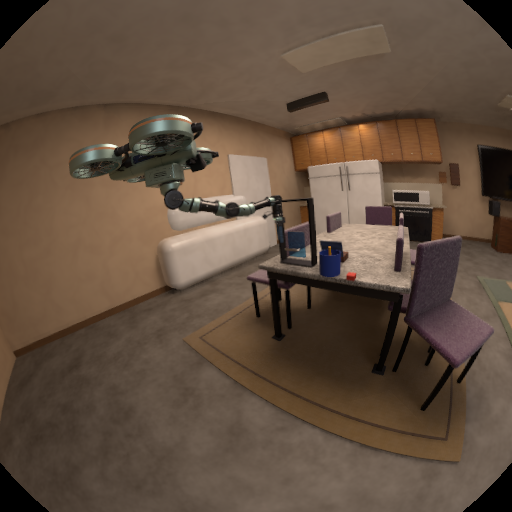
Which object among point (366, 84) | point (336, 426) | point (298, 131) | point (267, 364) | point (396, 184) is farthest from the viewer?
point (298, 131)

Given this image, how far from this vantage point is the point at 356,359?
124.6 centimetres

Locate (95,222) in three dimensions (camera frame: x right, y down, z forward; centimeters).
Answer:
(-223.3, -46.6, 209.7)

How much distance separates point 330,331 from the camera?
1640 millimetres

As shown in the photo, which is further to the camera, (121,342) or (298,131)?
(298,131)

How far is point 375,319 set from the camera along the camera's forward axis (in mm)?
1640

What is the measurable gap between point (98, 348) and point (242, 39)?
12.890 feet

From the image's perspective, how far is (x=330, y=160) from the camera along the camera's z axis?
4.653m

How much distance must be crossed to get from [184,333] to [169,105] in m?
3.635

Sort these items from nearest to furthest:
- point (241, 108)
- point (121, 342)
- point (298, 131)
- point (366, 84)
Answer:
point (121, 342) < point (366, 84) < point (241, 108) < point (298, 131)

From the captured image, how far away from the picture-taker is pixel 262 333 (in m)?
1.782

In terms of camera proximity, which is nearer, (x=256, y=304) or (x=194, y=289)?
(x=256, y=304)

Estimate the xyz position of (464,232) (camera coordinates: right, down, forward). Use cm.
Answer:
(570.0, -64.2, 322.4)

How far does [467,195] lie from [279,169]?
17.919ft

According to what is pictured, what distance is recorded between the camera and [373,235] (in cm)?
186.8

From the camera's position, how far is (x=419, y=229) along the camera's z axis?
3.542m

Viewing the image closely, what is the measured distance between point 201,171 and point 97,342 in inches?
125.84

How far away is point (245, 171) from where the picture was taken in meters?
4.069

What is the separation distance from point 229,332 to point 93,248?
7.205ft

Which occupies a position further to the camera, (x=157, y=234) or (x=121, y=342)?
(x=157, y=234)

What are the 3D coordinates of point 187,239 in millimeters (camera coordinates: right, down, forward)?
(-1069, -258, 2962)

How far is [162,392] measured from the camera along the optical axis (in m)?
1.150

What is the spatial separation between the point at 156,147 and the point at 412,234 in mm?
5160
